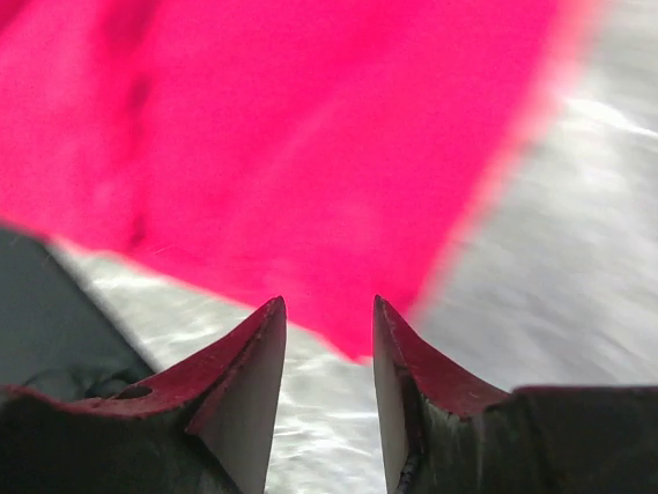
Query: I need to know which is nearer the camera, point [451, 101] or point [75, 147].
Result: Of point [451, 101] and point [75, 147], the camera is closer to point [451, 101].
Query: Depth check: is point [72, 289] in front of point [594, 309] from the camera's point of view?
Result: no
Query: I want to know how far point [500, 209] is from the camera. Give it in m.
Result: As far as I can tell, point [500, 209] is 0.181m from the camera.
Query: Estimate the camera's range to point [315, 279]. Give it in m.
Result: The z-distance from the camera to point [315, 279] is 0.211m.
